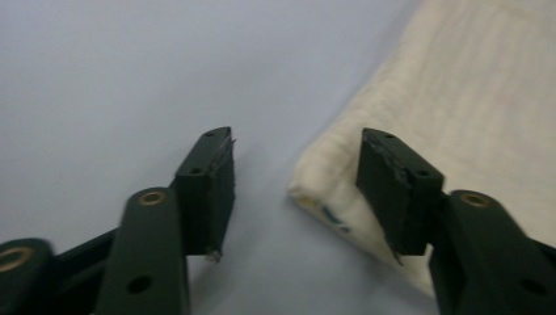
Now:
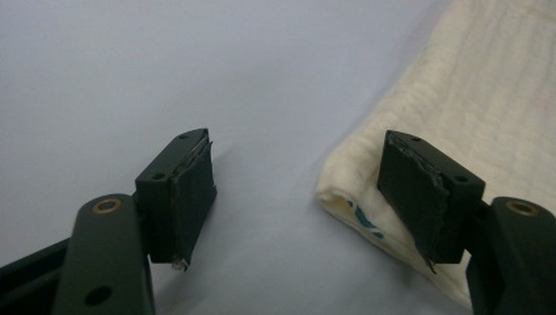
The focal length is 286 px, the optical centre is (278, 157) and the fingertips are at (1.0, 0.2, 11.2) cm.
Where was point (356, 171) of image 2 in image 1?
[327, 167]
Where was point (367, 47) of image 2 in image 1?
[345, 45]
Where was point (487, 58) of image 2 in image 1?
[459, 52]
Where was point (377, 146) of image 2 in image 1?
[349, 142]
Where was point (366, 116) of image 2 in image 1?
[339, 113]
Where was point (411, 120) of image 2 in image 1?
[381, 116]
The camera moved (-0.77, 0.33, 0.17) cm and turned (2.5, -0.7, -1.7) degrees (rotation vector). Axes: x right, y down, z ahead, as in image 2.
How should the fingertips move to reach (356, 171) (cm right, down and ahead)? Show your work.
Same point in image 1: (327, 167)
Lens distortion: small
With the camera's turn undone = (327, 167) rotated by (-2.5, 0.7, 1.7) degrees = (330, 181)
Disparity in x = 330 - 356 = -26 px
Pixels from centre = 330 - 278 = 52 px
Depth = (focal length × move right - pixels from centre × move ahead) / disparity = (286 × (-0.77) - 52 × 0.17) / (-26) = (-220.22 - 8.84) / (-26) = -229.06 / (-26) = 8.8 cm
Right of the camera = (x - centre x) × depth / focal length = (356 - 278) × 8.8 / 286 = 2.4 cm
Down from the camera = (y - centre y) × depth / focal length = (171 - 157) × 8.8 / 286 = 0.4 cm
From the fingertips = (right, down, depth) - fingertips = (2.4, 0.4, 8.8) - (1.0, 0.2, 11.2) = (1.4, 0.2, -2.4) cm
If I closed now, would that point be between the fingertips? yes
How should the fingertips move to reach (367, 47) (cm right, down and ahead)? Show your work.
Same point in image 1: (345, 45)
Lens distortion: small
With the camera's turn undone = (345, 45) rotated by (-2.5, 0.7, 1.7) degrees = (351, 61)
Disparity in x = 351 - 367 = -16 px
Pixels from centre = 351 - 278 = 73 px
Depth = (focal length × move right - pixels from centre × move ahead) / disparity = (286 × (-0.77) - 73 × 0.17) / (-16) = (-220.22 - 12.41) / (-16) = -232.63 / (-16) = 14.5 cm
Right of the camera = (x - centre x) × depth / focal length = (367 - 278) × 14.5 / 286 = 4.5 cm
Down from the camera = (y - centre y) × depth / focal length = (47 - 157) × 14.5 / 286 = -5.6 cm
From the fingertips = (right, down, depth) - fingertips = (4.5, -5.6, 14.5) - (1.0, 0.2, 11.2) = (3.5, -5.8, 3.3) cm
If I closed now, would that point be between the fingertips? no
